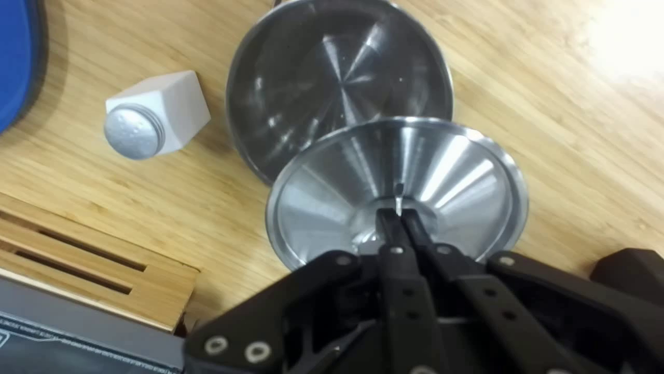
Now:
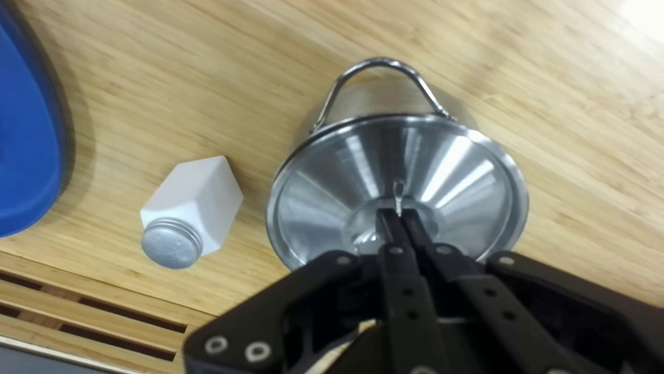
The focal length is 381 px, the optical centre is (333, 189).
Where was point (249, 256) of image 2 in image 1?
[213, 189]
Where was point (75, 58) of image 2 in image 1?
out of view
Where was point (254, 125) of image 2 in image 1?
[224, 39]
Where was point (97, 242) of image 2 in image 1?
[61, 168]
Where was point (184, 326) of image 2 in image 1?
[144, 266]
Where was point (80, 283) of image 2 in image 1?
[39, 215]
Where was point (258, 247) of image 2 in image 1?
[223, 178]
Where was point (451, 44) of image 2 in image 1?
out of view
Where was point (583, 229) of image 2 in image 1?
[530, 165]
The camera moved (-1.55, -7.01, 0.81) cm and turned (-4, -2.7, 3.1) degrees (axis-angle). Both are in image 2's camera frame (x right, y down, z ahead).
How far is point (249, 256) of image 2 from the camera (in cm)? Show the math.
Same point in image 1: (213, 189)
Lens distortion: small
Corrected for the turn = (213, 189) rotated by (4, 2.7, -3.1) degrees = (232, 168)
Parallax in y = 168 − 256 = -88 px
Pixels from centre = 168 − 189 = -21 px
Depth = (focal length × move down − pixels from centre × move ahead) ÷ parallax = (381 × (-7.01) − (-21) × 0.81) ÷ (-88) = (-2670.81 − (-17.01)) ÷ (-88) = -2653.8 ÷ (-88) = 30.2 cm
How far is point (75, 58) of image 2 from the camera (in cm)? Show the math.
Same point in image 1: out of view, so can't triangulate
Depth by eye ≈ 21.5 cm
